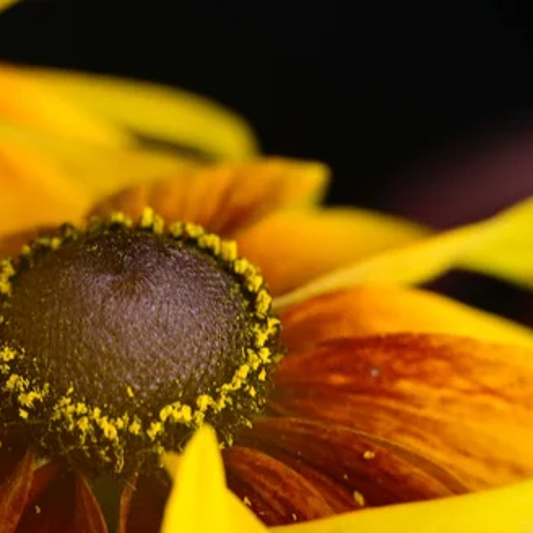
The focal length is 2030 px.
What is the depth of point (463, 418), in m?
0.13
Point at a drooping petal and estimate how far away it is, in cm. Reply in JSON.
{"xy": [476, 246], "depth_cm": 14.1}
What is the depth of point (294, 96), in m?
0.17
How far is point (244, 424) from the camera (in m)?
0.13
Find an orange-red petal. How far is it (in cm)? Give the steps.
Position in the image: (225, 194)
Opposite edges: (91, 210), (327, 179)
Size in pixels = sqrt((327 - 91)^2 + (210 - 179)^2) = 238 px
Physical size ≈ 1.7 cm
Distance from the camera = focal length * physical size / size in pixels = 2030 * 1.7 / 238 = 14.5 cm
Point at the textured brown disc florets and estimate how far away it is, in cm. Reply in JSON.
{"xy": [124, 342], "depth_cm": 12.2}
